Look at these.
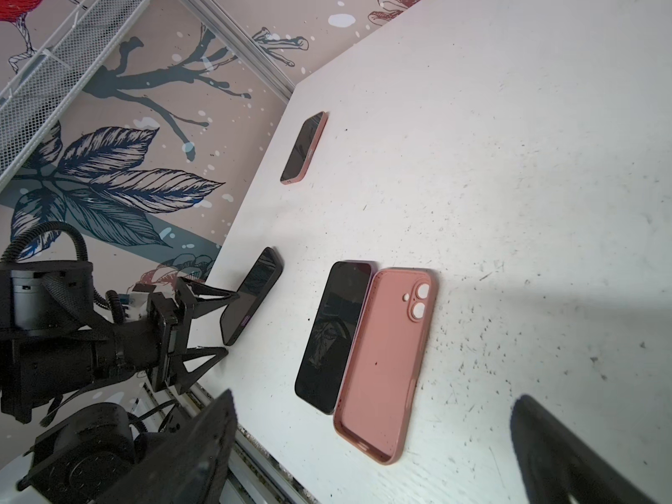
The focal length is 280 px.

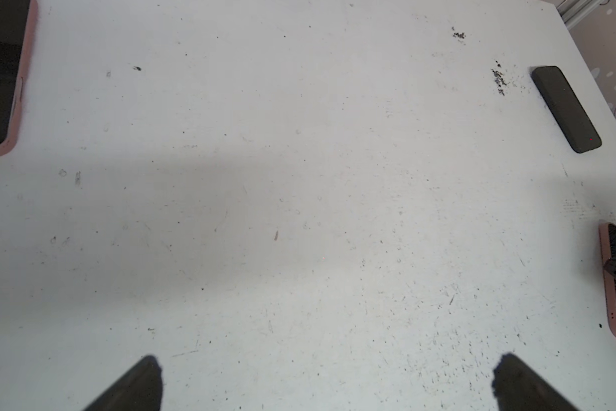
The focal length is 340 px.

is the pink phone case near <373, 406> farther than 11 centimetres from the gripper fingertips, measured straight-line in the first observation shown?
Yes.
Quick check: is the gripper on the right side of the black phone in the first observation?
Yes.
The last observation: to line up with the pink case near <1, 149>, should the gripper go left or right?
Left.
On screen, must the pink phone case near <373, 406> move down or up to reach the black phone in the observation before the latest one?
Up.
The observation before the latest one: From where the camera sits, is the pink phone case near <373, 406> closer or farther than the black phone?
Closer.
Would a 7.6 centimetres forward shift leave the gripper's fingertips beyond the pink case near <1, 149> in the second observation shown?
No.
